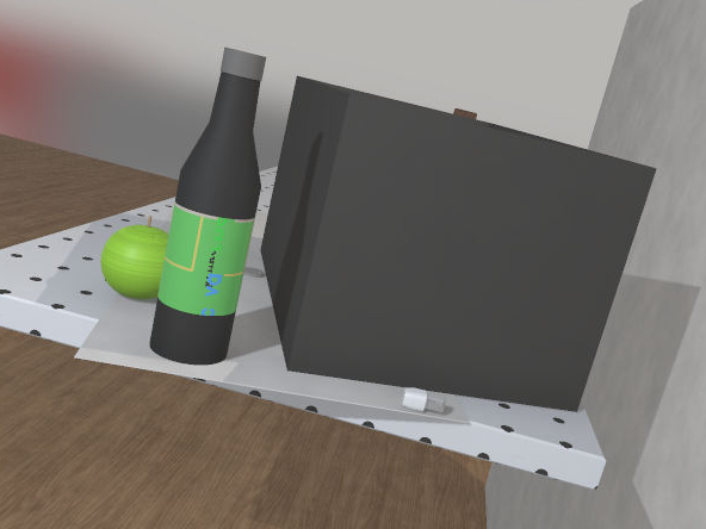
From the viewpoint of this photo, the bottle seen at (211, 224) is 545 mm away.
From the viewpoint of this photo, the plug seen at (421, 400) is 577 mm away.
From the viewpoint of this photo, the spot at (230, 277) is 565 mm away.
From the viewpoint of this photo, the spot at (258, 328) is 681 mm away.
